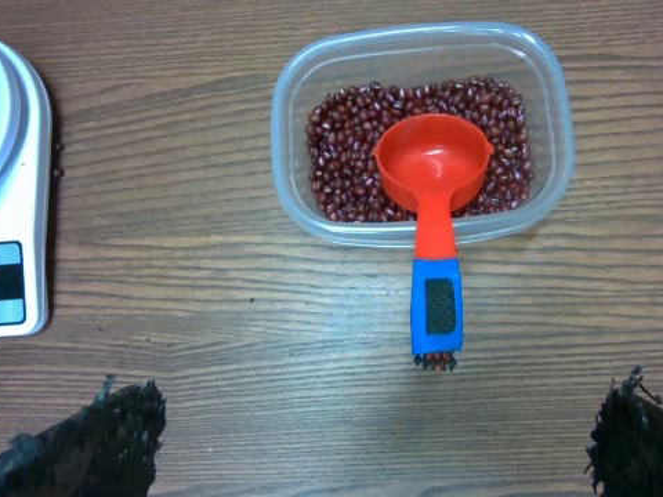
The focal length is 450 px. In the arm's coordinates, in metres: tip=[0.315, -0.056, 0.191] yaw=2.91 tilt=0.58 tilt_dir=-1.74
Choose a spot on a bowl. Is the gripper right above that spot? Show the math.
Bowl: pixel (405, 55)
Going straight down, the gripper lands at: (398, 345)
Gap right in the picture ≈ 0.004 m
Gap up in the picture ≈ 0.166 m
Picture right, in the arm's axes = (cos(yaw), sin(yaw)) = (cos(2.91), sin(2.91)) = (-0.973, 0.230)
Picture up, in the arm's axes = (-sin(yaw), cos(yaw)) = (-0.230, -0.973)
Move = gap right · picture right + gap up · picture up = 0.004 · (-0.973, 0.230) + 0.166 · (-0.230, -0.973) = (-0.042, -0.161) m
Target = tip + move = (0.315, -0.056) + (-0.042, -0.161) = (0.273, -0.217) m
Length of the move = √((-0.042)² + (-0.161)²) = 0.166 m
Lined up (within 0.02 m)? 0.166 ≥ 0.02, so no
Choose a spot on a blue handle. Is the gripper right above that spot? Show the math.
Blue handle: pixel (435, 308)
Going straight down, the gripper lands at: (398, 345)
Gap right in the picture ≈ 0.018 m
Gap up in the picture ≈ 0.023 m
Picture right, in the arm's axes = (cos(yaw), sin(yaw)) = (cos(2.91), sin(2.91)) = (-0.973, 0.230)
Picture up, in the arm's axes = (-sin(yaw), cos(yaw)) = (-0.230, -0.973)
Move = gap right · picture right + gap up · picture up = 0.018 · (-0.973, 0.230) + 0.023 · (-0.230, -0.973) = (-0.023, -0.018) m
Target = tip + move = (0.315, -0.056) + (-0.023, -0.018) = (0.292, -0.074) m
Length of the move = √((-0.023)² + (-0.018)²) = 0.029 m
Lined up (within 0.02 m)? 0.029 ≥ 0.02, so no
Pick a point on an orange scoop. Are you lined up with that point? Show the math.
Orange scoop: pixel (433, 151)
Going straight down, the gripper lands at: (398, 345)
Gap right in the picture ≈ 0.022 m
Gap up in the picture ≈ 0.122 m
Picture right, in the arm's axes = (cos(yaw), sin(yaw)) = (cos(2.91), sin(2.91)) = (-0.973, 0.230)
Picture up, in the arm's axes = (-sin(yaw), cos(yaw)) = (-0.230, -0.973)
Move = gap right · picture right + gap up · picture up = 0.022 · (-0.973, 0.230) + 0.122 · (-0.230, -0.973) = (-0.049, -0.114) m
Target = tip + move = (0.315, -0.056) + (-0.049, -0.114) = (0.266, -0.170) m
Length of the move = √((-0.049)² + (-0.114)²) = 0.124 m
Lined up (within 0.02 m)? 0.124 ≥ 0.02, so no
